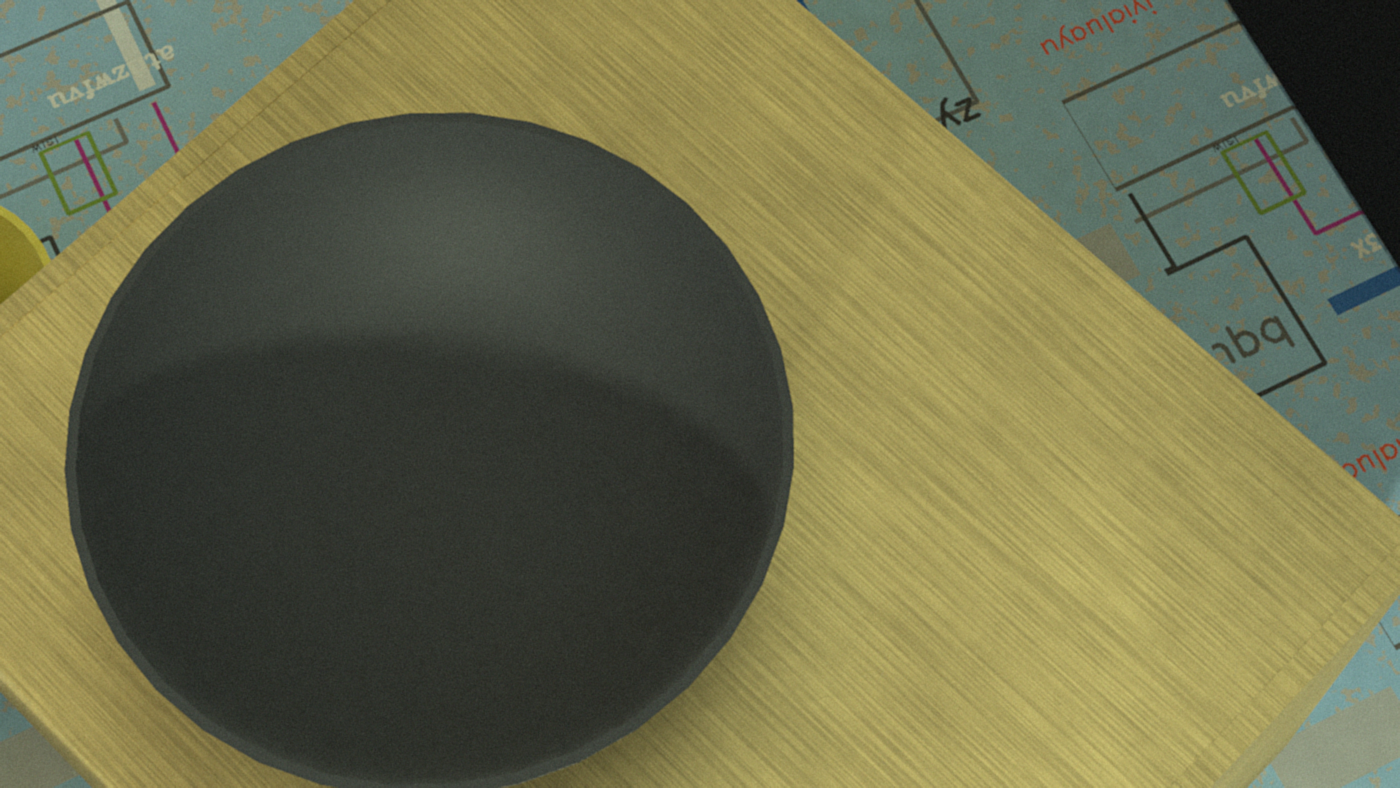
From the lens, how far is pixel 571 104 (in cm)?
88.5

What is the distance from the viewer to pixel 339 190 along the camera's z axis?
32.53 inches

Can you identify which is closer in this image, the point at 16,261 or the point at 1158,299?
the point at 16,261

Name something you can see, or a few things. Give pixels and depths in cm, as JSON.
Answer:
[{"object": "bowl", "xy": [429, 453], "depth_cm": 83.9}]

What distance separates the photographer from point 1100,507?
836mm

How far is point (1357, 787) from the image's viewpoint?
3.427 ft

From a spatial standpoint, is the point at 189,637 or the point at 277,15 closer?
the point at 189,637

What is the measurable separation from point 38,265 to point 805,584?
34.7cm

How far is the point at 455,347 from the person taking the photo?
2.784 ft

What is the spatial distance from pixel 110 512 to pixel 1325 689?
0.411m

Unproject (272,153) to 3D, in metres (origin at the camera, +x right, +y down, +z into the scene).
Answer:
(-0.120, -0.068, 0.808)

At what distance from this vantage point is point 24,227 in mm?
1016

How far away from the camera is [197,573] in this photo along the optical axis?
0.808 meters

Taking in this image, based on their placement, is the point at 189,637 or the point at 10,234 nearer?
the point at 189,637

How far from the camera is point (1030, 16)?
45.69 inches

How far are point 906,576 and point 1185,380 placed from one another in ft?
0.341

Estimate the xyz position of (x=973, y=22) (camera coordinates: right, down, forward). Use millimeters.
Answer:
(111, -150, 1160)

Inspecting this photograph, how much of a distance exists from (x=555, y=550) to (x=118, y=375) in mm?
133
